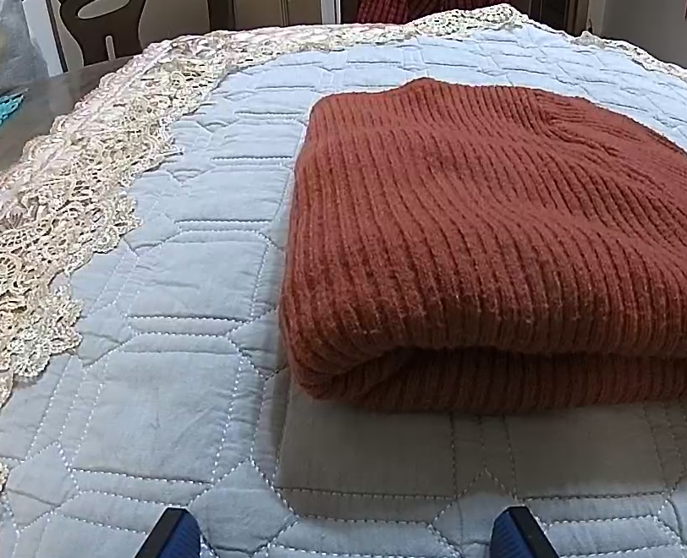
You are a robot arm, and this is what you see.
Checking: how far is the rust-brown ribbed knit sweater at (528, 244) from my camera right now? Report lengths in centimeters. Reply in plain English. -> Roughly 12.1 cm from the viewpoint.
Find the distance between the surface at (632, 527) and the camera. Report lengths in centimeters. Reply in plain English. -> I'd say 10.7 cm.
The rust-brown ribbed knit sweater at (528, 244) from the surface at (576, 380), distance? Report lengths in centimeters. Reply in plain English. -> Around 4.0 cm.
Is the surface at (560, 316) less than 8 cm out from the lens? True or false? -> False
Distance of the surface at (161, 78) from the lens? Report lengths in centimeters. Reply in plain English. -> That's 43.3 cm.
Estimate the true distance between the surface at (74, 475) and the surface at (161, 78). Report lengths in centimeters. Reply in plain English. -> Approximately 40.1 cm.
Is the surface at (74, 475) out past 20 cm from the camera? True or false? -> False
